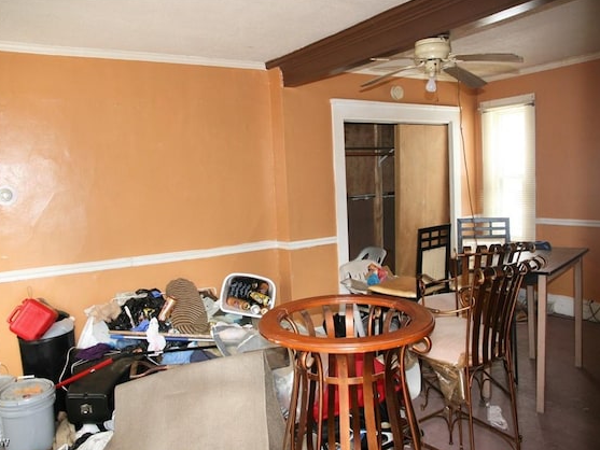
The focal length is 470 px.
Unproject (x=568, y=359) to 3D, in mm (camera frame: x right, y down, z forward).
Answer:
(2026, 1013, 3545)

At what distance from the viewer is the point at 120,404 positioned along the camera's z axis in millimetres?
1916

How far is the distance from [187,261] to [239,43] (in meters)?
1.67

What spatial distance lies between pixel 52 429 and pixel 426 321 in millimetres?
2310

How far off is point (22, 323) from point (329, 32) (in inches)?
104

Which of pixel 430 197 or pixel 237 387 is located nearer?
pixel 237 387

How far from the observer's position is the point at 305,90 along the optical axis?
12.9 ft

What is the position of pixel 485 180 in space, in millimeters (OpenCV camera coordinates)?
(2082, -503, 5261)

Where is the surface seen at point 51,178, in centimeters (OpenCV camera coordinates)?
(-167, -31, 311)

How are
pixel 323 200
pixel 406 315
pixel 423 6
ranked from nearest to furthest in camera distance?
pixel 406 315
pixel 423 6
pixel 323 200

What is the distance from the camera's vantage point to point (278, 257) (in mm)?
4069

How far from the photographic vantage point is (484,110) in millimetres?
5193

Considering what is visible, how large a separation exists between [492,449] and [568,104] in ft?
11.3

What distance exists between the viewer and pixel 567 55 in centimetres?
424

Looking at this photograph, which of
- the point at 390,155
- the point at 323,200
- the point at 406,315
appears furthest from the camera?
the point at 390,155

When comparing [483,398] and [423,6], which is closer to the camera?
[423,6]

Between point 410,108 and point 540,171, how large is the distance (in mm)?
1468

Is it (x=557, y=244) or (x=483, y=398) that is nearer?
(x=483, y=398)

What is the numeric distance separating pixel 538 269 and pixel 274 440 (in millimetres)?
1609

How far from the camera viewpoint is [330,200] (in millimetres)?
4148

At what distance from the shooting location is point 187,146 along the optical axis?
11.8 ft

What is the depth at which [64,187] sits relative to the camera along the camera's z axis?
10.3 ft

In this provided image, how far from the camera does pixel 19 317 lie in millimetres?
2790
